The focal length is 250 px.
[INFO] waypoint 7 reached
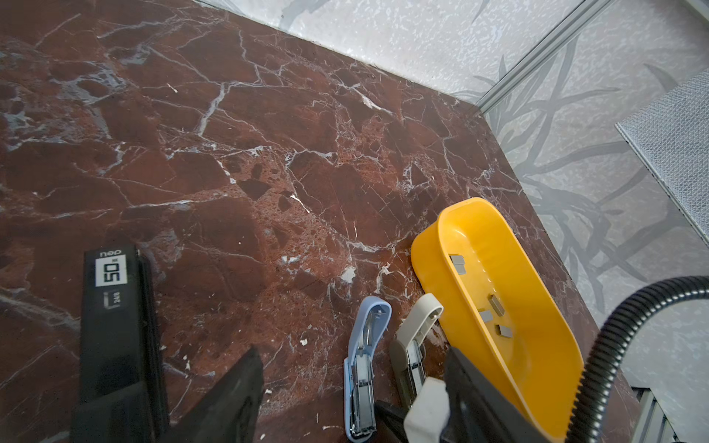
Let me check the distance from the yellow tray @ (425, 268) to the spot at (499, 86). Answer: 65.9 cm
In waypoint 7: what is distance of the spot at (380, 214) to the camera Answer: 33.3 cm
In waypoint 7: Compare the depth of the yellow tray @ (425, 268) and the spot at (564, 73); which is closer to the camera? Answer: the yellow tray @ (425, 268)
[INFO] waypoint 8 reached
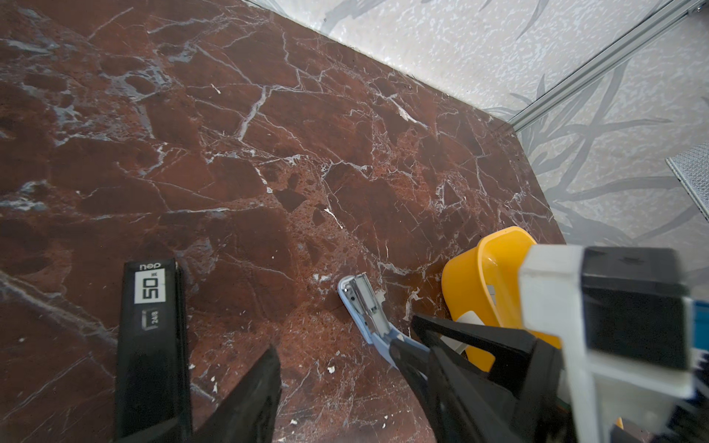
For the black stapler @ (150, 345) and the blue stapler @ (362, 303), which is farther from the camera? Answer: the blue stapler
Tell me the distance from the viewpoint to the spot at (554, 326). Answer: 9.8 cm
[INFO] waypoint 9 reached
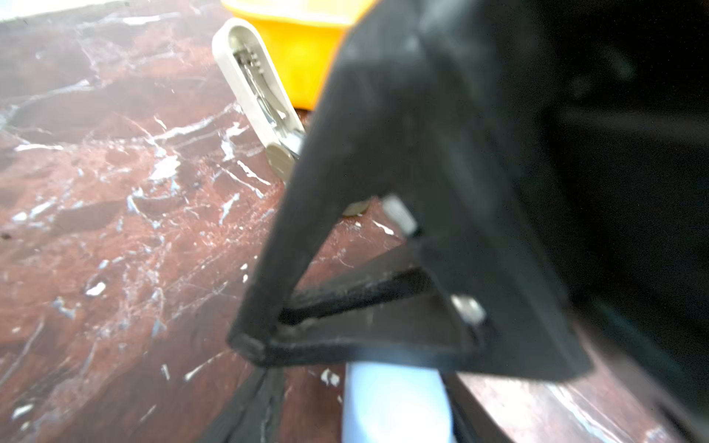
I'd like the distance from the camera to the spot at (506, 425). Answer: 9.2 cm
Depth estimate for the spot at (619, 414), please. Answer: 9.6 cm
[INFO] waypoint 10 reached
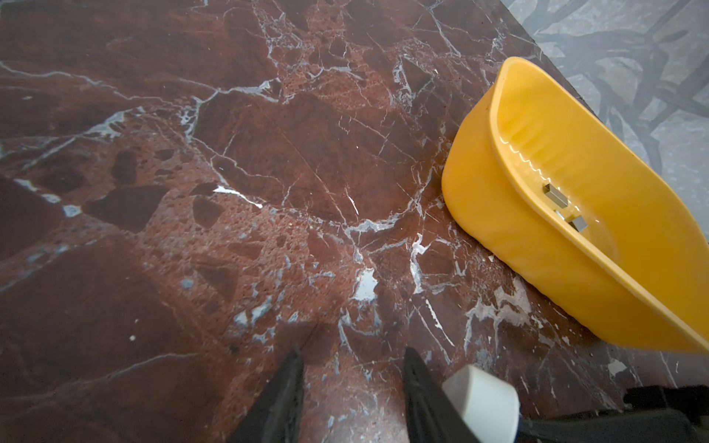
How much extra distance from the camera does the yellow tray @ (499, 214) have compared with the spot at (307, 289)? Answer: 2.5 cm
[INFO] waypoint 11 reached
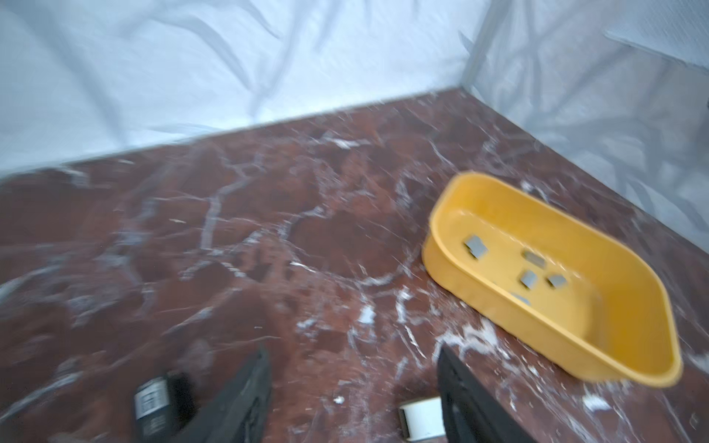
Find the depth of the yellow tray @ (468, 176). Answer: 33.5 cm
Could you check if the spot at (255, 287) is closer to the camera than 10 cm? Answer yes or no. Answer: no
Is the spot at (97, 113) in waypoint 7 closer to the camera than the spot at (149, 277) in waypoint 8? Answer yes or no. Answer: no
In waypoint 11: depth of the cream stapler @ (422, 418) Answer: 20.8 cm
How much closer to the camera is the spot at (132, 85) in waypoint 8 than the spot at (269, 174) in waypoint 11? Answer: 17.2 cm
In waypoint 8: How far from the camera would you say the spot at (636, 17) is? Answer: 50.8 cm
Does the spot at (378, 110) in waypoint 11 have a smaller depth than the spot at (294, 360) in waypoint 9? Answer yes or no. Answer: no
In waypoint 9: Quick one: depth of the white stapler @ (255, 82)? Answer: 13.4 cm
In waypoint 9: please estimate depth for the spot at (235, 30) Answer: 12.2 cm
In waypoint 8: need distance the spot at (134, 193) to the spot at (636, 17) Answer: 88.8 cm
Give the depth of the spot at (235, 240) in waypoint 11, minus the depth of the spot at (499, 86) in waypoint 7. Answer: -39.5 cm
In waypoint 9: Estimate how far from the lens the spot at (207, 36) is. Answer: 29.5 cm
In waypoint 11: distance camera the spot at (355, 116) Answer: 51.6 cm
